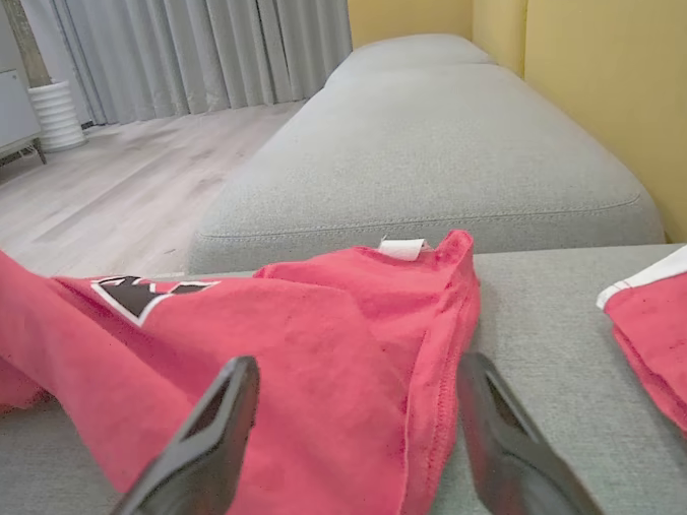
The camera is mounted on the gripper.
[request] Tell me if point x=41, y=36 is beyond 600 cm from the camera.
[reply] no
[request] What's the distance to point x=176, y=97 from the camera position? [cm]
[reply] roughly 365.3 cm
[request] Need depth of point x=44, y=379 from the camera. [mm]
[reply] roughly 191 mm
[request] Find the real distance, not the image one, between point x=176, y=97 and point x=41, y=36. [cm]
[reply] roughly 86.3 cm
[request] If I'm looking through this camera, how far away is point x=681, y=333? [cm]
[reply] roughly 20.6 cm
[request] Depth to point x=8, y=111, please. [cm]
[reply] roughly 255.9 cm
